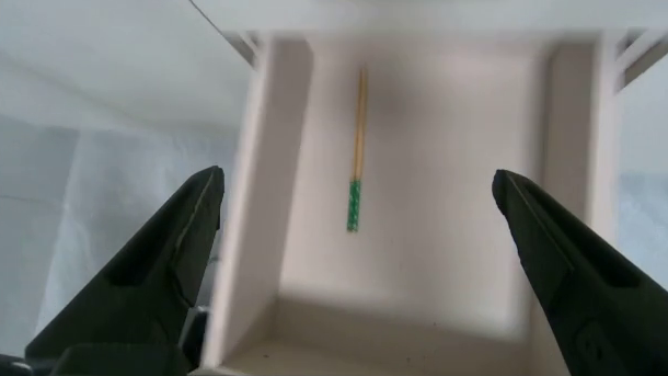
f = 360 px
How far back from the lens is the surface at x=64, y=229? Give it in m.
Around 1.044m.
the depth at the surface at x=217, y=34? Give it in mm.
Around 328mm.
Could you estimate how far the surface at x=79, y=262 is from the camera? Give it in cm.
Around 102.5cm.
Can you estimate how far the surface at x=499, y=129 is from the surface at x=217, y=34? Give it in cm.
Around 32.7cm.
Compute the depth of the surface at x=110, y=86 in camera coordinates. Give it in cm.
Around 50.1cm.
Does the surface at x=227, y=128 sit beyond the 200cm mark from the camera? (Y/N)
N.
